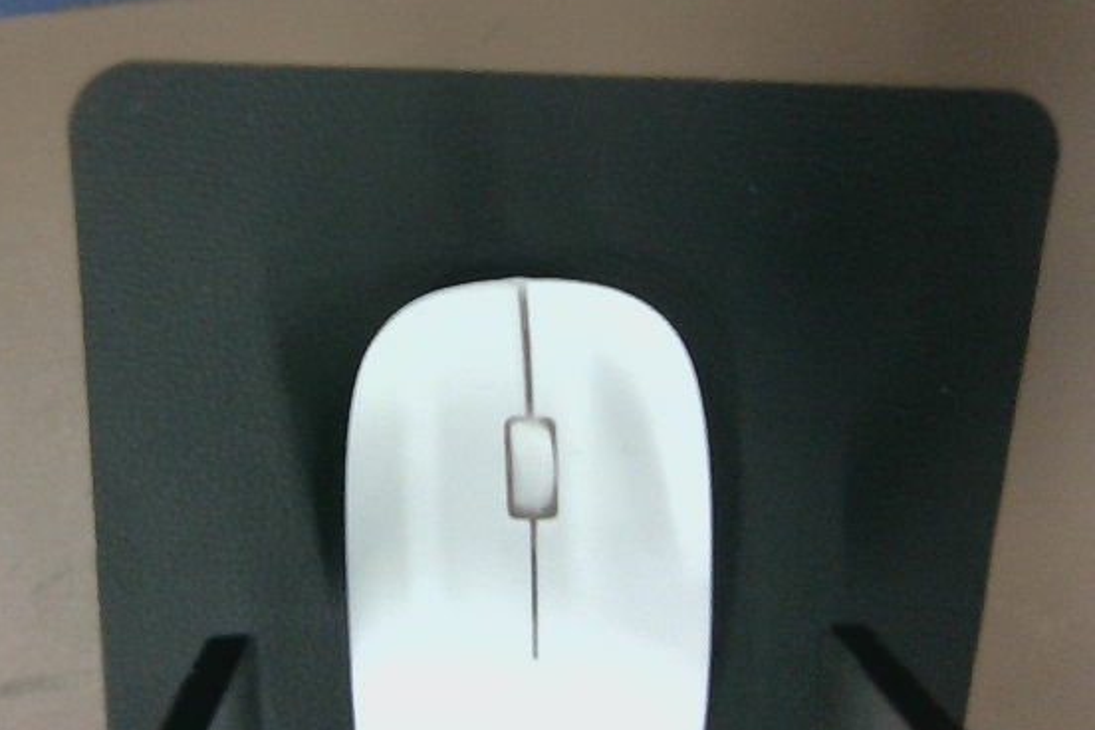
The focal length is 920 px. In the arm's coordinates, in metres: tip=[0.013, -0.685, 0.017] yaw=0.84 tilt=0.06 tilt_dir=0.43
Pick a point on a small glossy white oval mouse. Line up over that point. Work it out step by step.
Small glossy white oval mouse: pixel (526, 514)
Spot straight below the gripper: (532, 651)
Error right in the picture ≈ -0.002 m
Error up in the picture ≈ 0.028 m
Picture right, in the arm's axes = (cos(yaw), sin(yaw)) = (cos(0.84), sin(0.84)) = (0.667, 0.745)
Picture up, in the arm's axes = (-sin(yaw), cos(yaw)) = (-0.745, 0.667)
Move = error right × picture right + error up × picture up = -0.002 × (0.667, 0.745) + 0.028 × (-0.745, 0.667) = (-0.022, 0.017) m
New position = tip + move = (0.013, -0.685) + (-0.022, 0.017) = (-0.009, -0.668) m
Length of the move = √((-0.022)² + 0.017²) = 0.028 m
Lined up to begin with (within 0.02 m)? 0.028 ≥ 0.02, so no
